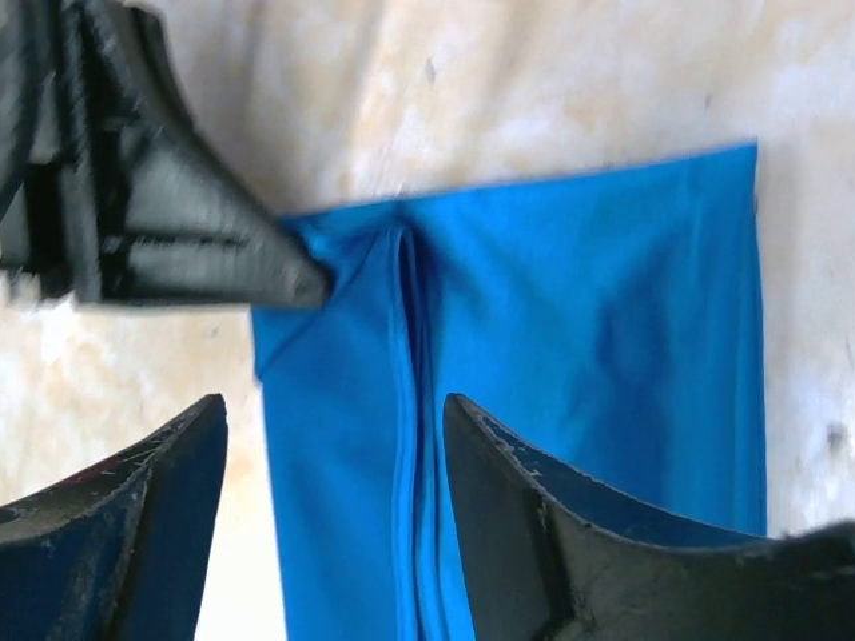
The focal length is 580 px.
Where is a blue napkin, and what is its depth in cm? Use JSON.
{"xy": [552, 297], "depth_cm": 17.9}
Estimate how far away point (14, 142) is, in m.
0.17
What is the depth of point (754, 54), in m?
0.15
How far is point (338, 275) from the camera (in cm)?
22.0
